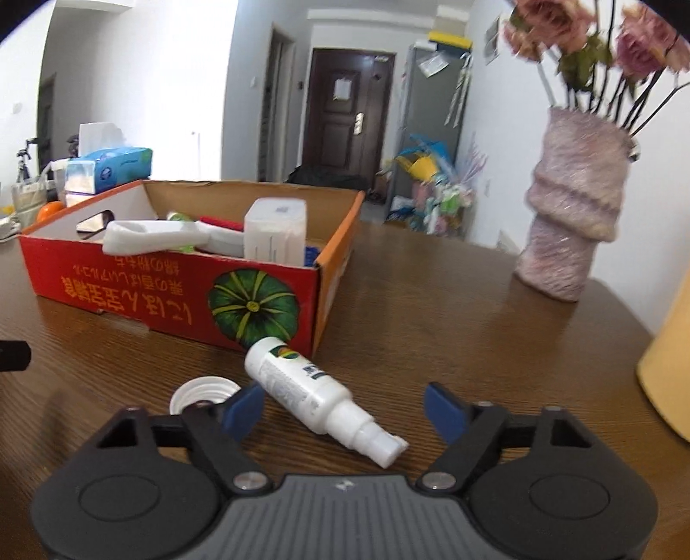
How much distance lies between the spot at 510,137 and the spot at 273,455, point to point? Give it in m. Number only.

1.64

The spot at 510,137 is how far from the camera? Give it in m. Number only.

1.23

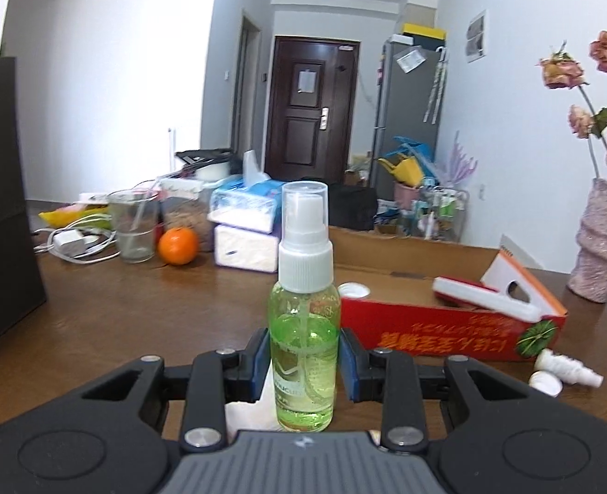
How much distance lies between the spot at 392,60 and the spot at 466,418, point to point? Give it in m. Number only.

3.21

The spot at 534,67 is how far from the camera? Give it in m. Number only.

1.18

